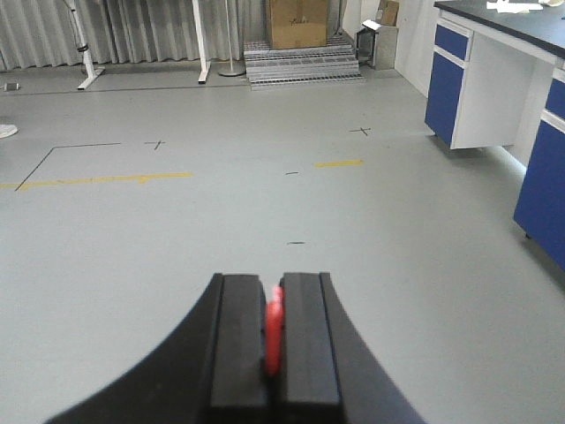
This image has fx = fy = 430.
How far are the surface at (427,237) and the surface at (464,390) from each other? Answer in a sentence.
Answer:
They're about 0.7 metres apart.
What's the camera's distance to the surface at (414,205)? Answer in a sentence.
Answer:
It's 2.0 metres away.
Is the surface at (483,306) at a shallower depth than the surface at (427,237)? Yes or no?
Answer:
Yes
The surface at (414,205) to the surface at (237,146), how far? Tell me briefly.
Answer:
Just about 1.1 metres.
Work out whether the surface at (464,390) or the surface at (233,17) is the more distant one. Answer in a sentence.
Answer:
It would be the surface at (233,17).
